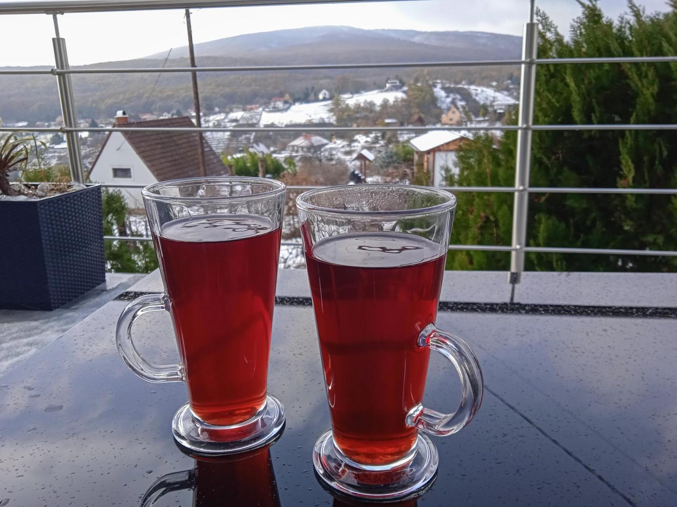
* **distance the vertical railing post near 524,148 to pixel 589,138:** 1.61 meters
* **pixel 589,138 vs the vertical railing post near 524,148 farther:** Pixel 589,138
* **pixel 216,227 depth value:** 1.92 meters
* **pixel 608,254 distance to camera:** 4.60 meters
